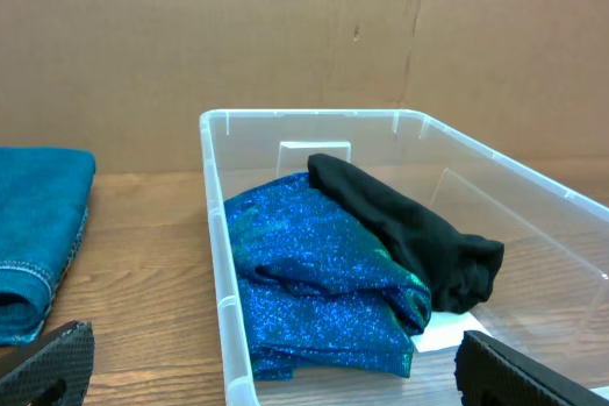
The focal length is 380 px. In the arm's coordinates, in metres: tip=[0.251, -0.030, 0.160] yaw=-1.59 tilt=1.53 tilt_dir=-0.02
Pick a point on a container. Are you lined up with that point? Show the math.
Container: at (567, 284)
Where the gripper would land, going straight down: below the image
Error right in the image ~ 0.244 m
Error up in the image ~ 0.170 m
Image right, in the arm's axes = (cos(yaw), sin(yaw)) = (cos(-1.59), sin(-1.59)) = (-0.019, -1.000)
Image up, in the arm's axes = (-sin(yaw), cos(yaw)) = (1.000, -0.019)
Move = error right * image right + error up * image up = 0.244 * (-0.019, -1.000) + 0.170 * (1.000, -0.019) = (0.165, -0.247) m
Target = tip + move = (0.251, -0.030) + (0.165, -0.247) = (0.416, -0.277) m
Length of the move = sqrt(0.165**2 + (-0.247)**2) = 0.297 m
Lined up (within 0.02 m)? 0.297 >= 0.02, so no
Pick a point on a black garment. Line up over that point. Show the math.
Black garment: at (453, 260)
Where the gripper would land, going straight down: below the image
Error right in the image ~ 0.152 m
Error up in the image ~ 0.181 m
Image right, in the arm's axes = (cos(yaw), sin(yaw)) = (cos(-1.59), sin(-1.59)) = (-0.019, -1.000)
Image up, in the arm's axes = (-sin(yaw), cos(yaw)) = (1.000, -0.019)
Move = error right * image right + error up * image up = 0.152 * (-0.019, -1.000) + 0.181 * (1.000, -0.019) = (0.178, -0.155) m
Target = tip + move = (0.251, -0.030) + (0.178, -0.155) = (0.429, -0.185) m
Length of the move = sqrt(0.178**2 + (-0.155)**2) = 0.236 m
Lined up before the move (within 0.02 m)? 0.236 >= 0.02, so no
